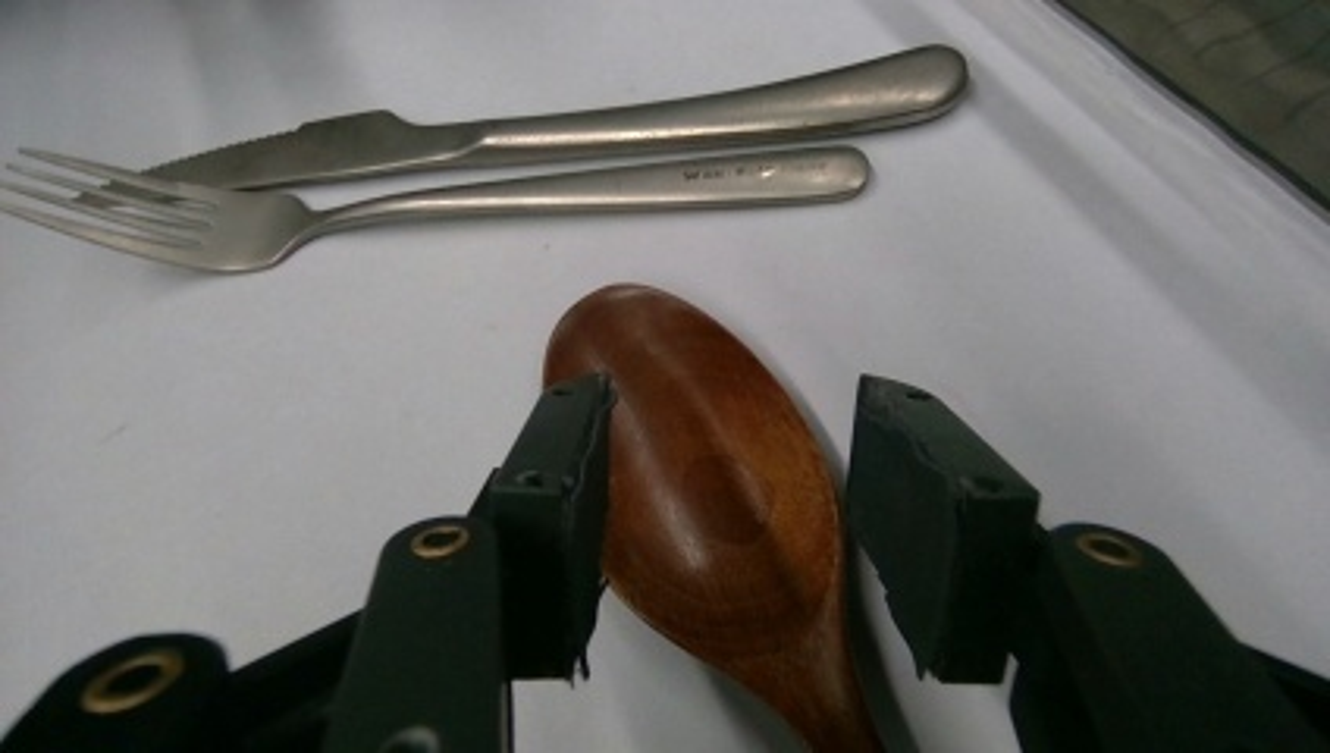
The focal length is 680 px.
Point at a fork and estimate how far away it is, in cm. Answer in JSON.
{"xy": [205, 227], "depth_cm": 16.7}
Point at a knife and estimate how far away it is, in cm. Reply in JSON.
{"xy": [898, 89], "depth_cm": 14.2}
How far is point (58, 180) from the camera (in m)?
0.192
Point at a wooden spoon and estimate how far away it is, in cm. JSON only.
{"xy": [723, 528], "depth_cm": 10.3}
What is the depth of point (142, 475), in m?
0.145
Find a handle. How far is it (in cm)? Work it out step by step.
Pixel: (804, 177)
Edge pixels: (363, 202), (868, 172)
Apparent span = √((868 − 363)² + (202 − 172)²) = 506 px
Physical span ≈ 11.4 cm
Depth = focal length × physical span ÷ apparent span = 680 × 11.4 ÷ 506 = 15.3 cm
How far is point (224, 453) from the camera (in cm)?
14.3
